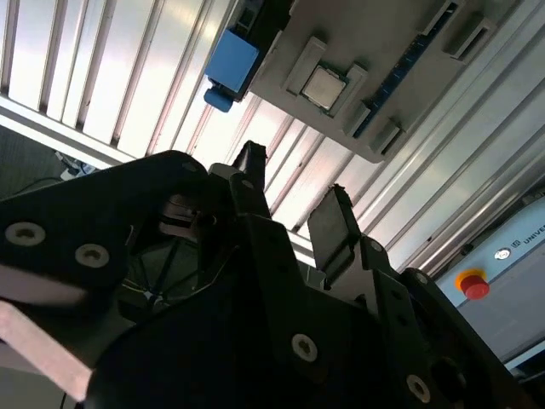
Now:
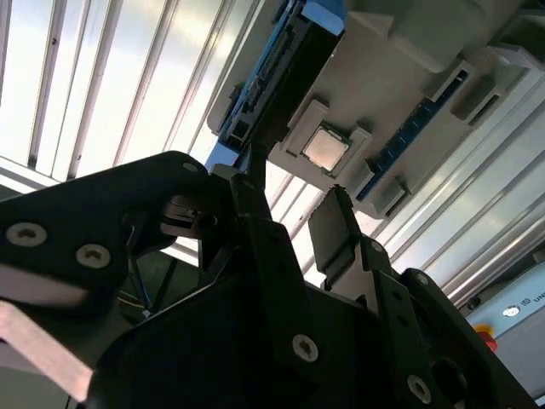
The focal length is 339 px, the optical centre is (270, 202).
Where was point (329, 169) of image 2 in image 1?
[328, 107]
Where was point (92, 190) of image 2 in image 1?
on the gripper
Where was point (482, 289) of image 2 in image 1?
[475, 236]
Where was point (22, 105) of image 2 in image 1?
[35, 47]
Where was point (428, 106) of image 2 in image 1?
[421, 42]
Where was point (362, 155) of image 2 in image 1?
[358, 93]
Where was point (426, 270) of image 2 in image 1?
[421, 217]
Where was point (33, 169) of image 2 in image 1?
[44, 114]
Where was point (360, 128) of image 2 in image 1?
[357, 65]
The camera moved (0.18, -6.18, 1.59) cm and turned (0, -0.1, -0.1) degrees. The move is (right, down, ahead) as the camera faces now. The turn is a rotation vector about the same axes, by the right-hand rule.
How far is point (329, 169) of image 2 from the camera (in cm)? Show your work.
Same point in image 1: (328, 107)
Lens distortion: small
Without the rotation = (328, 107) rotated by (0, 0.1, 0.1) degrees = (329, 107)
Parallax in y = 107 − 169 = -62 px
Pixels from centre = 107 − 202 = -95 px
Depth = (focal length × move down − pixels from centre × move ahead) / parallax = (339 × (-6.18) − (-95) × 1.59) / (-62) = (-2095.02 − (-151.05)) / (-62) = -1943.97 / (-62) = 31.4 cm
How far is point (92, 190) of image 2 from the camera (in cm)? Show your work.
Same point in image 1: it moves with the camera, so can't triangulate
Depth ≈ 8.0 cm
